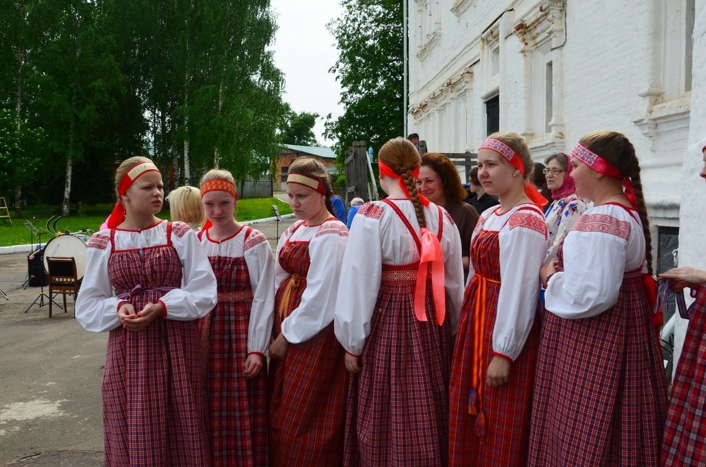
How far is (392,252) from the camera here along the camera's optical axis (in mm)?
2969

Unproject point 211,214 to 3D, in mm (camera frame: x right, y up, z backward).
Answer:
(-796, 105, -3381)

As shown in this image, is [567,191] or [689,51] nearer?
[567,191]

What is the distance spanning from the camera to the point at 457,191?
4.30 meters

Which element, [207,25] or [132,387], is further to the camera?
[207,25]

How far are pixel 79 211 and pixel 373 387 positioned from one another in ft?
97.3

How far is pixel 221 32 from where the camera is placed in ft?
83.4

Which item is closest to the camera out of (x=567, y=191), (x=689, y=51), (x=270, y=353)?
(x=270, y=353)

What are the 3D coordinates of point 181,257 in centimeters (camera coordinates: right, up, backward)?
(-87, -12, -302)

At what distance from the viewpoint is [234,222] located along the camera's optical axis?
3.43 m

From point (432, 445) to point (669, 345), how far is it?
7.91 ft

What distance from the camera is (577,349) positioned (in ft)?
8.03

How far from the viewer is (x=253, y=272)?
3329 mm

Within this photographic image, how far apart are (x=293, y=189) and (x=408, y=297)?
2.97ft

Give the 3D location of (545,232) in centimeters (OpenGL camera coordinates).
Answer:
(86, 0, -269)

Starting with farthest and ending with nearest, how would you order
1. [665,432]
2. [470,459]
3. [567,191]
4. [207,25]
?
[207,25]
[567,191]
[470,459]
[665,432]

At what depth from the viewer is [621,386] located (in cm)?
238

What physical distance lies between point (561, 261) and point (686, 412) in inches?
29.9

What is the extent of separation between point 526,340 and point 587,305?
404 mm

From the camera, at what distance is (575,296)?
2.37 m

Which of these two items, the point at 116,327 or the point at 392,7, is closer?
the point at 116,327

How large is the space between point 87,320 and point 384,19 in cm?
2556

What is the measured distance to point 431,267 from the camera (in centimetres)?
302
